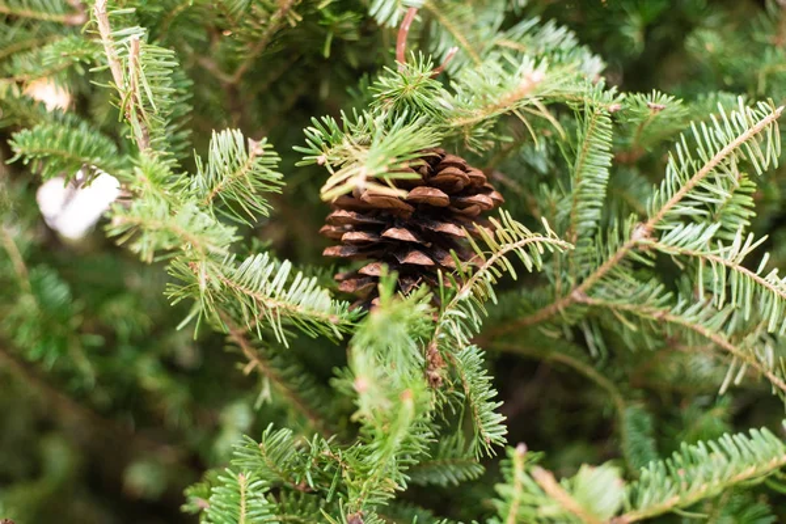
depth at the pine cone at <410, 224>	33 centimetres
